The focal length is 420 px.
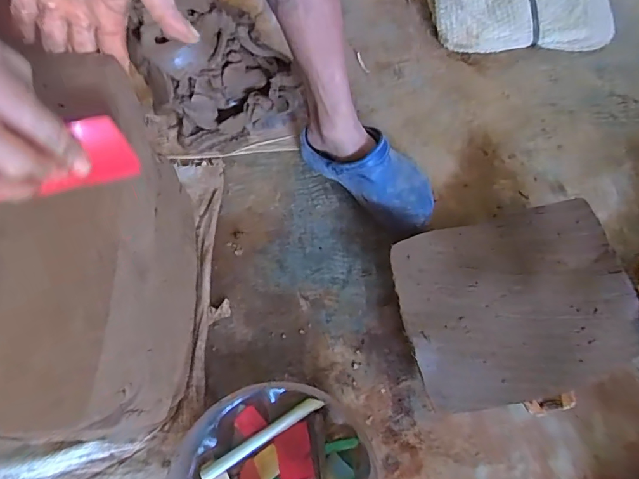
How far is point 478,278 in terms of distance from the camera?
0.588 m

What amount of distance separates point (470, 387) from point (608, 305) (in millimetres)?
222

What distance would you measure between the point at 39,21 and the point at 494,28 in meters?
0.730

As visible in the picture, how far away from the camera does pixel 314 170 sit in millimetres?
727

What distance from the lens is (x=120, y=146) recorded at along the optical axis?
33.6cm

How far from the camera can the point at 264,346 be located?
24.93 inches

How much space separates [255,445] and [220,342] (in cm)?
15.6

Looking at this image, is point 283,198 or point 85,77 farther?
point 283,198

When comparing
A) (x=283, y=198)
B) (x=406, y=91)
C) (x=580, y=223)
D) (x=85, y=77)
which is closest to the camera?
(x=85, y=77)

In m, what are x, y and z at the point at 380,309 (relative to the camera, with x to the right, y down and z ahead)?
(0.092, 0.107, 0.638)

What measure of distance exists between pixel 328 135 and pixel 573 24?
1.711 feet

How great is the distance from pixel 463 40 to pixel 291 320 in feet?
1.974

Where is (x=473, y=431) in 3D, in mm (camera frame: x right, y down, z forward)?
(214, 267, 586)

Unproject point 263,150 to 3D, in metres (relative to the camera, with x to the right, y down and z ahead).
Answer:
(-0.099, -0.159, 0.741)

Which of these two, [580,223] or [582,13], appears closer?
[580,223]

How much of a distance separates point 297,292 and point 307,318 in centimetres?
4.4

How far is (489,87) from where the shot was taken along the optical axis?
0.773 metres

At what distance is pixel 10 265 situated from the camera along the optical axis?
1.014 ft

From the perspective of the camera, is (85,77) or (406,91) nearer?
(85,77)

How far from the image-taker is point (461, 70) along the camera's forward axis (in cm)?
79.2

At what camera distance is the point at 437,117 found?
769 mm

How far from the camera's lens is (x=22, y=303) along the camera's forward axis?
0.991 ft

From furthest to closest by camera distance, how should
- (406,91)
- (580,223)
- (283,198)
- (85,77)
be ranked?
(406,91) → (283,198) → (580,223) → (85,77)
